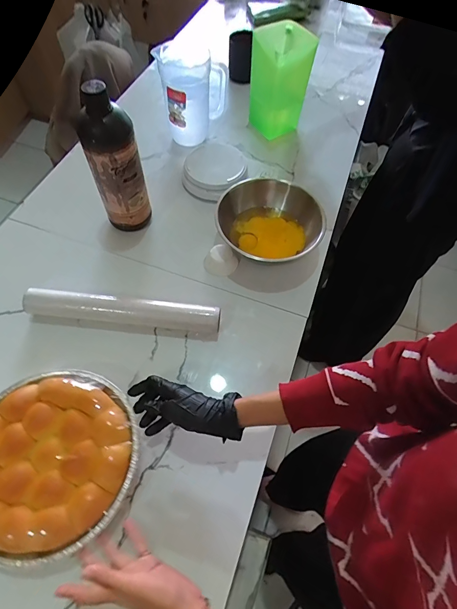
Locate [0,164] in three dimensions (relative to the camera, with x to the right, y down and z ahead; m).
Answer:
(-1.188, -0.730, 1.824)

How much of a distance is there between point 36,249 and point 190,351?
0.35 m

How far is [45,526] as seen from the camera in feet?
1.31

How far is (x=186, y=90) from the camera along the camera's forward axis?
69.3cm

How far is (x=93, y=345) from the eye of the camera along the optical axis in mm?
557

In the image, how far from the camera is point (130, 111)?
935mm

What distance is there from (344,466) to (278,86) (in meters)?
0.73

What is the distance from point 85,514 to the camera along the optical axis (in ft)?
1.34

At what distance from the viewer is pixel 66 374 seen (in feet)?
1.62

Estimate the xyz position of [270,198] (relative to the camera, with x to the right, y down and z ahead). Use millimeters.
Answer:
(78, -197, 650)

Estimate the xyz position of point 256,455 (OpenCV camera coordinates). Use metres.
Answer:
(0.039, 0.210, 0.484)

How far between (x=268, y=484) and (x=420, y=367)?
37.70 inches

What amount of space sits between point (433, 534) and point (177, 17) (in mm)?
1637

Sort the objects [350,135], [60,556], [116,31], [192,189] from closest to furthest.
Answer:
[60,556]
[192,189]
[350,135]
[116,31]

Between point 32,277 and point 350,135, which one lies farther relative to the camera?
point 350,135

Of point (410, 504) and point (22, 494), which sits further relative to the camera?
point (22, 494)

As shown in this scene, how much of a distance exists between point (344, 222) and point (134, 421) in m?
1.24

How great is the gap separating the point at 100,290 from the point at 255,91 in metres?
0.56

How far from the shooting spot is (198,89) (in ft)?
2.32

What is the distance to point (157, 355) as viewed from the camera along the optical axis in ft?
1.81

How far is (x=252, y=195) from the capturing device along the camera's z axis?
63.1cm

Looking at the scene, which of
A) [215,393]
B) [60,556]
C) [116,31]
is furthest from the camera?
[116,31]

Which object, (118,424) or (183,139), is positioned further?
(183,139)
